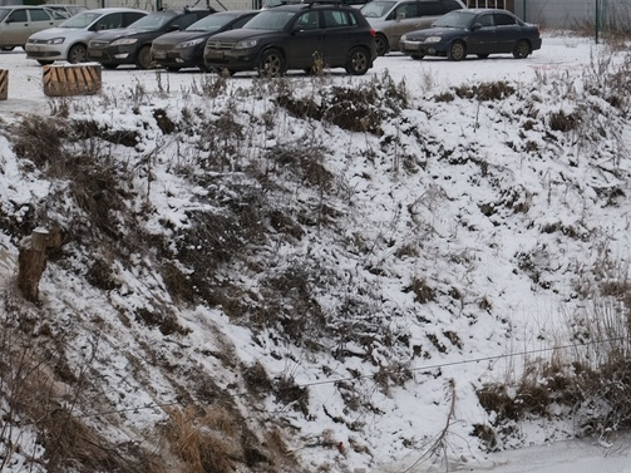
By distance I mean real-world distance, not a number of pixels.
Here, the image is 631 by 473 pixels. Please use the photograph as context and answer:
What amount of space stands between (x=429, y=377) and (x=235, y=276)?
7.75 ft

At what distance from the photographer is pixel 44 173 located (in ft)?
48.8

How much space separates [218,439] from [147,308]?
1.97 m

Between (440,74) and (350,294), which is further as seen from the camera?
(440,74)

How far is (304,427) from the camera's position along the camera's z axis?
13.6 m

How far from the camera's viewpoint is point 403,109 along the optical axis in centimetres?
1903

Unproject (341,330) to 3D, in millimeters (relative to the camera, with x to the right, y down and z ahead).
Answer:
(287, 1017, 15042)

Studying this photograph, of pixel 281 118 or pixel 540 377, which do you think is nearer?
pixel 540 377

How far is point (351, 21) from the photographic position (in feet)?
78.7

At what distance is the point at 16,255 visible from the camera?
13.7 m

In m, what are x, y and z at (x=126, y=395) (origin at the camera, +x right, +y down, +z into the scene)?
(-1.71, 1.44, 12.69)

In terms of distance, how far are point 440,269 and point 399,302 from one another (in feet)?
3.68

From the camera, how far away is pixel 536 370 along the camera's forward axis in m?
15.2

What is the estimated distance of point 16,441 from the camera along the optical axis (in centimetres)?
1108

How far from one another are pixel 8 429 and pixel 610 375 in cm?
682

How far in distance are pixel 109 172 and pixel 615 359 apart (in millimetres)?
5796

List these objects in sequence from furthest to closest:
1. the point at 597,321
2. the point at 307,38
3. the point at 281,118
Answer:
the point at 307,38
the point at 281,118
the point at 597,321

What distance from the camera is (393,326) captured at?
607 inches

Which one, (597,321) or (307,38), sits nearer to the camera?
(597,321)

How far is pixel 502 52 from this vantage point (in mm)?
28750

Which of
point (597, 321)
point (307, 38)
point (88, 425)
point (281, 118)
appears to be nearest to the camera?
point (88, 425)

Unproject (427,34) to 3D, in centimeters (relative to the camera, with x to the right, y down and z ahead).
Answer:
(225, -405, 2811)

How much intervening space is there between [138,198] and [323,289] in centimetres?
223
